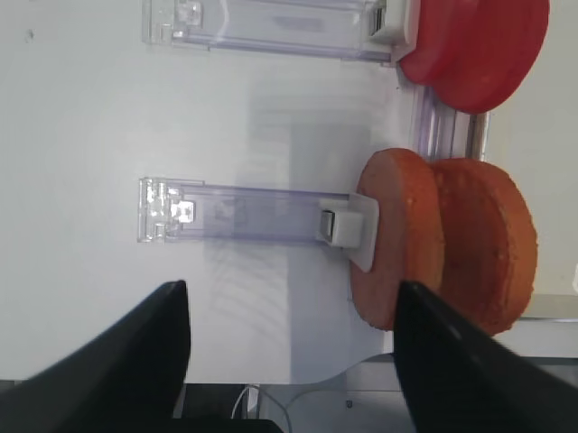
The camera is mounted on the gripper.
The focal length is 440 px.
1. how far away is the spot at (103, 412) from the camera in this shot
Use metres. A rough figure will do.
0.07 metres
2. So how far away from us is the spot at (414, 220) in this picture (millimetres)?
187 millimetres
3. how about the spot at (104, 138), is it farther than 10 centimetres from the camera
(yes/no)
Yes
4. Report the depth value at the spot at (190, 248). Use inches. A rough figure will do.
11 inches
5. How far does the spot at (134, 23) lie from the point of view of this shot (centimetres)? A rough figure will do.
25 centimetres
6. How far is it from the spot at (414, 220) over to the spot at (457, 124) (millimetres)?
123 millimetres
